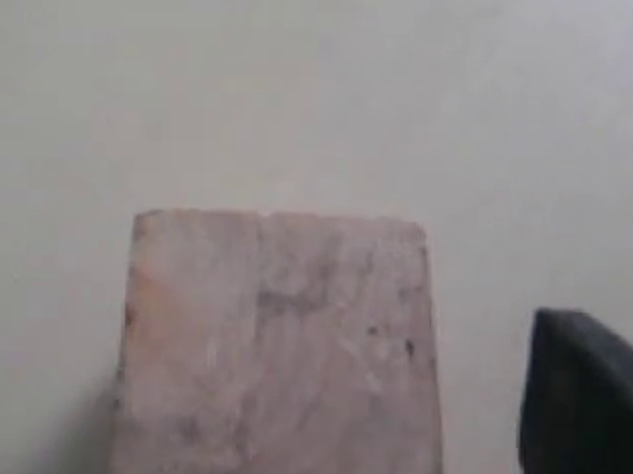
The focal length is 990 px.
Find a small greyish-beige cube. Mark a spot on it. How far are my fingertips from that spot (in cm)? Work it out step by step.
Where the fingertips would meet: at (262, 376), depth ≈ 12.0 cm
Small greyish-beige cube: at (277, 420), depth ≈ 11.7 cm
Forward = object depth - fingertip depth = 11.7 - 12.0 = -0.3 cm
Right of the fingertips ≈ 0.2 cm
Down from the fingertips ≈ 0.5 cm
Total distance = √(forward² + right² + down²) = √((-0.3)² + 0.2² + 0.5²) = 0.6 cm
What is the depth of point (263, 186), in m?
0.18
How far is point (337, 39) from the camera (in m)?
0.20
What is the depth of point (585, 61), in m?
0.19
